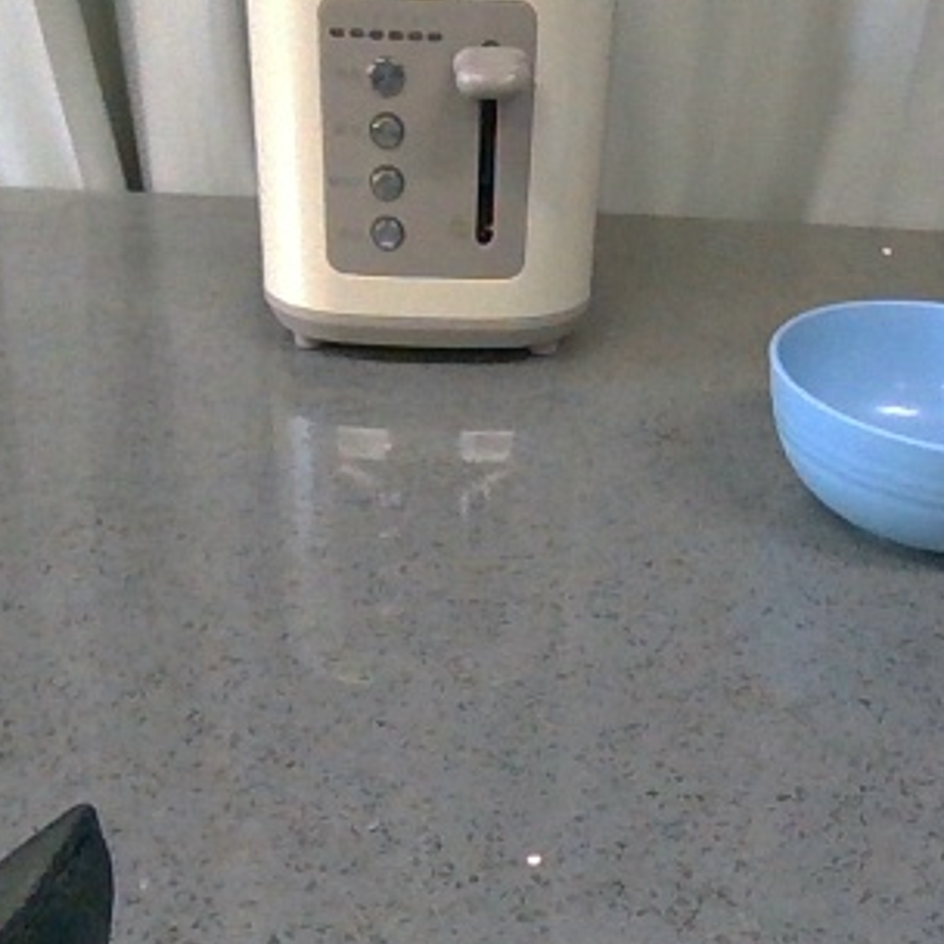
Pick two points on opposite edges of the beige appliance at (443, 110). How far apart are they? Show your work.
Real size ≈ 14.2 cm
Endpoints: (257, 106), (605, 115)
Size in the image = sqrt((605 - 257)^2 + (115 - 106)^2) = 348 px
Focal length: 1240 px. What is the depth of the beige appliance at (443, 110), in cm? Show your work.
Distance = focal length * real size / size in the image = 1240 * 14.2 / 348 = 50.6 cm
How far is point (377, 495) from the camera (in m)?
0.460
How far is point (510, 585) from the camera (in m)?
0.411
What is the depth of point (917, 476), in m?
0.388
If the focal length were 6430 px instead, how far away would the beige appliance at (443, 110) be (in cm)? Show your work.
Distance = focal length * real size / size in the image = 6430 * 14.2 / 348 = 262.4 cm
